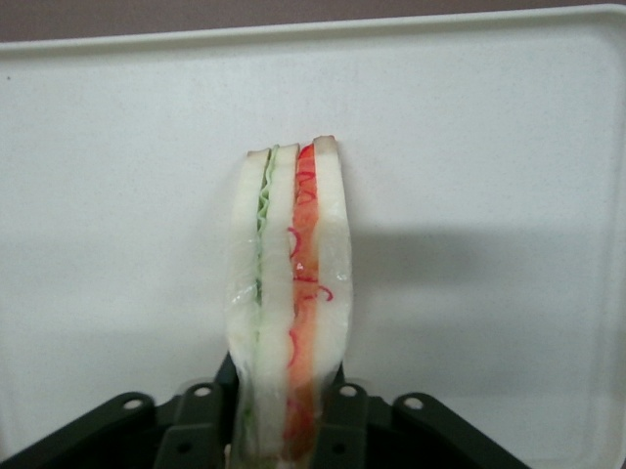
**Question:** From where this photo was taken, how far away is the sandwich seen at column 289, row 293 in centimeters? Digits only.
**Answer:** 13.8

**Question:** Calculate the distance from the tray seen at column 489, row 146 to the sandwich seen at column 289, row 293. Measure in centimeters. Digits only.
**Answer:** 13.4

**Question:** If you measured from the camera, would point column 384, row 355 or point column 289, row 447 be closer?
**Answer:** point column 289, row 447

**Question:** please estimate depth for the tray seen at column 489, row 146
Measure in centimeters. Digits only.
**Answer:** 19.6

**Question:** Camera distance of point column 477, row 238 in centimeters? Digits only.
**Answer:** 20.5

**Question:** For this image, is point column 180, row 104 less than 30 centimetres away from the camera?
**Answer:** Yes.

